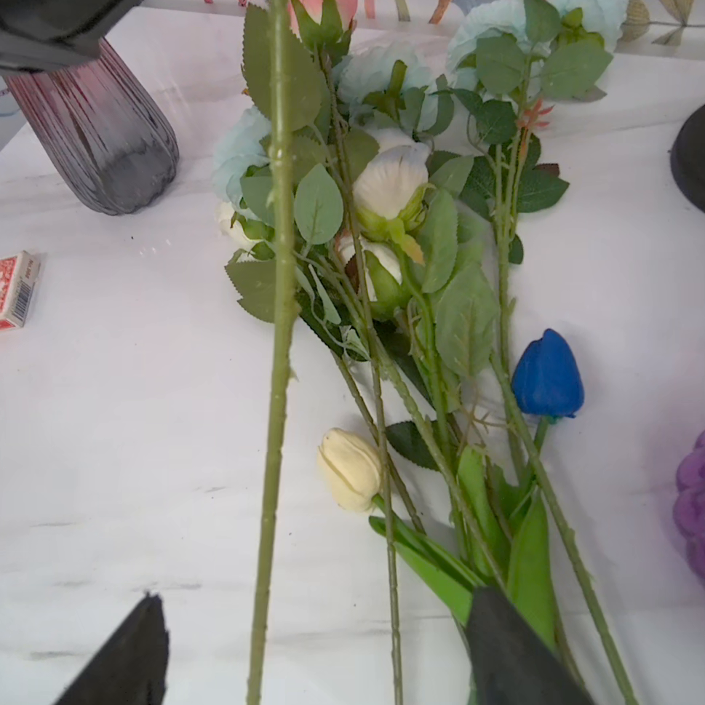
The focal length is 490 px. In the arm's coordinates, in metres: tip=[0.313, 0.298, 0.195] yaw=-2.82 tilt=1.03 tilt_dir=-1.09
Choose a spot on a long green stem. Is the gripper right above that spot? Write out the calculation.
Long green stem: pixel (514, 411)
Spot straight below the gripper: (403, 656)
Gap right in the picture ≈ 0.070 m
Gap up in the picture ≈ 0.106 m
Picture right, in the arm's axes = (cos(yaw), sin(yaw)) = (cos(-2.82), sin(-2.82)) = (-0.949, -0.316)
Picture up, in the arm's axes = (-sin(yaw), cos(yaw)) = (0.316, -0.949)
Move = gap right × picture right + gap up × picture up = 0.070 × (-0.949, -0.316) + 0.106 × (0.316, -0.949) = (-0.033, -0.123) m
New position = tip + move = (0.313, 0.298) + (-0.033, -0.123) = (0.280, 0.175) m
Distance to move = √((-0.033)² + (-0.123)²) = 0.127 m
Lined up (within 0.02 m)? 0.127 ≥ 0.02, so no
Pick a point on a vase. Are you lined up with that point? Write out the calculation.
Vase: pixel (106, 135)
Spot straight below the gripper: (403, 656)
Gap right in the picture ≈ -0.201 m
Gap up in the picture ≈ 0.331 m
Picture right, in the arm's axes = (cos(yaw), sin(yaw)) = (cos(-2.82), sin(-2.82)) = (-0.949, -0.316)
Picture up, in the arm's axes = (-sin(yaw), cos(yaw)) = (0.316, -0.949)
Move = gap right × picture right + gap up × picture up = -0.201 × (-0.949, -0.316) + 0.331 × (0.316, -0.949) = (0.295, -0.251) m
New position = tip + move = (0.313, 0.298) + (0.295, -0.251) = (0.608, 0.047) m
Distance to move = √(0.295² + (-0.251)²) = 0.387 m
Lined up (within 0.02 m)? 0.387 ≥ 0.02, so no
